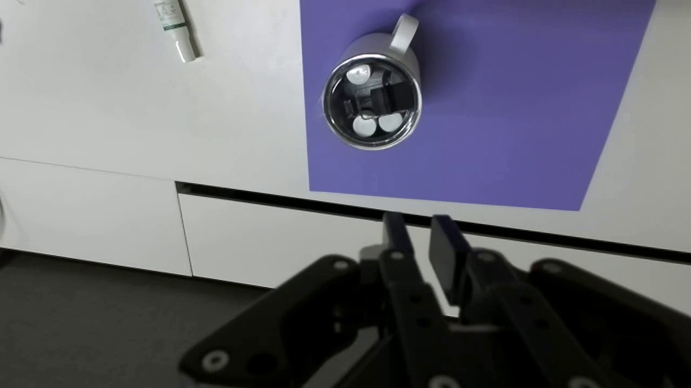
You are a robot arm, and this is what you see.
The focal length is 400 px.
Q: How far does the camera sit from pixel (314, 226)?
A) 0.54 metres
B) 0.85 metres
C) 0.34 metres
D) 0.22 metres
A: A)
Q: the depth at pixel (81, 70)?
A) 0.46 metres
B) 0.24 metres
A: A)
Q: Report the depth value at pixel (270, 289).
A) 0.63 metres
B) 1.33 metres
C) 0.14 metres
D) 0.30 metres
A: A)
Q: Check: the flat purple four-sided mat at (513, 118) nearer than 0.9 metres to camera?
A) No
B) Yes
A: B)
Q: what is distance of pixel (207, 28) to the camera
A) 0.83 metres
B) 0.42 metres
C) 0.21 metres
A: B)
Q: Could you estimate how far pixel (351, 115) is from the camera?
A) 2.45 metres
B) 1.28 metres
C) 0.67 metres
D) 0.35 metres
A: D)
